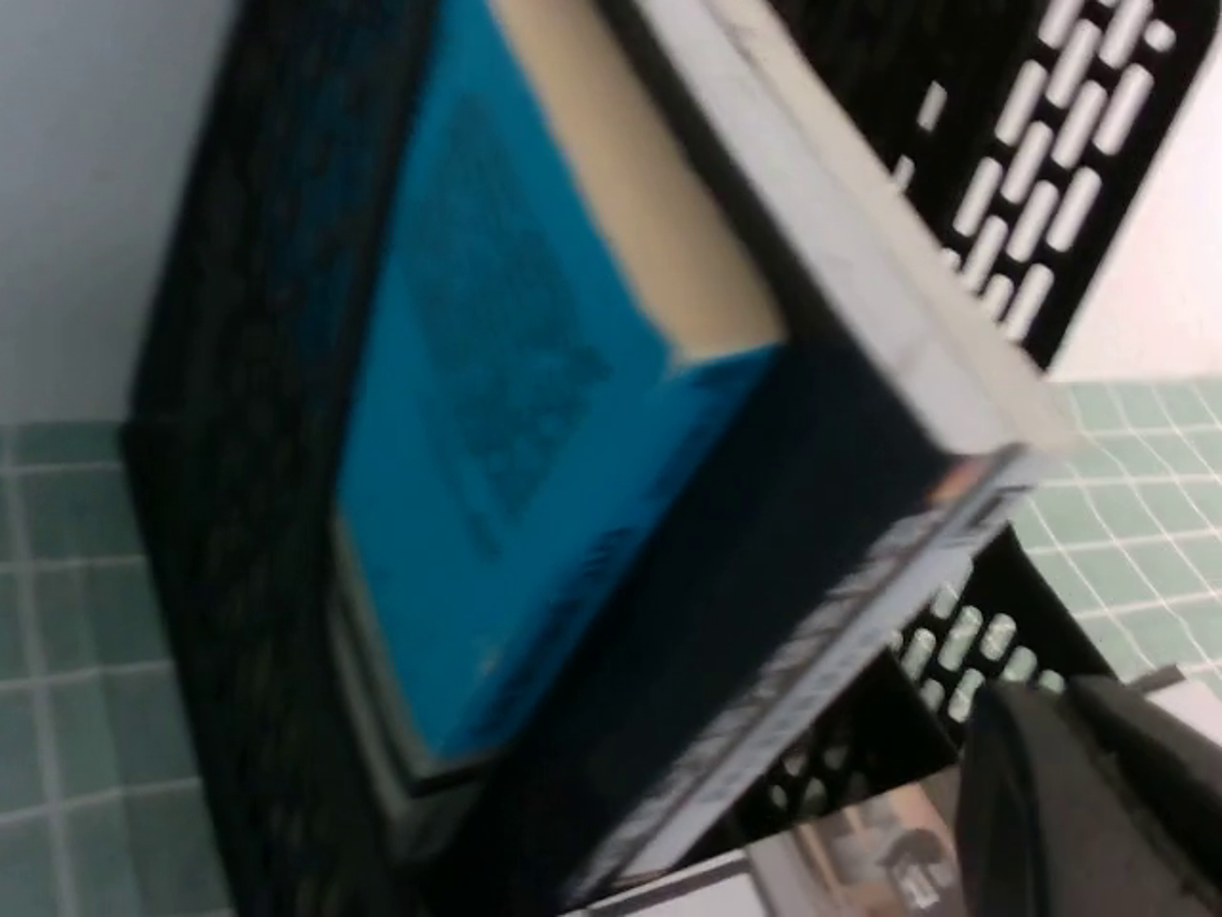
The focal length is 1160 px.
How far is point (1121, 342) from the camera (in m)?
0.773
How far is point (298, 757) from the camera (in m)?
0.298
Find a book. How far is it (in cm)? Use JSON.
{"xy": [575, 325], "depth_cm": 18.2}
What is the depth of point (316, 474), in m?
0.278
